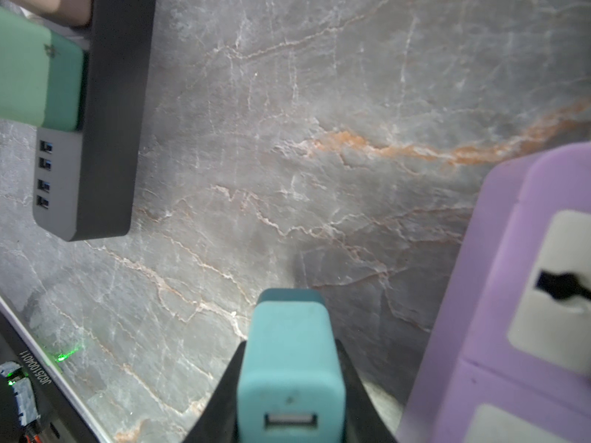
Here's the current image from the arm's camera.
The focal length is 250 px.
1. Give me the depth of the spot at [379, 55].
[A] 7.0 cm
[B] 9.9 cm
B
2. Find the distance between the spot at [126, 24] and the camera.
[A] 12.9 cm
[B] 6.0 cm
A
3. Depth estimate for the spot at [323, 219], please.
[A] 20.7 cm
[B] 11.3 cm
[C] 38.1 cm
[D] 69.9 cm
B
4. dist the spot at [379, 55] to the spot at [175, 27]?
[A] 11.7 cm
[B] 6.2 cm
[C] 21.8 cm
A
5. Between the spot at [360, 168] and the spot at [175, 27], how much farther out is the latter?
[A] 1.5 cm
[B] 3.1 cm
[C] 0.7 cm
B
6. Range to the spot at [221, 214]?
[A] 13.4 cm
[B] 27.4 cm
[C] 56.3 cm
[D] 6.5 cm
A
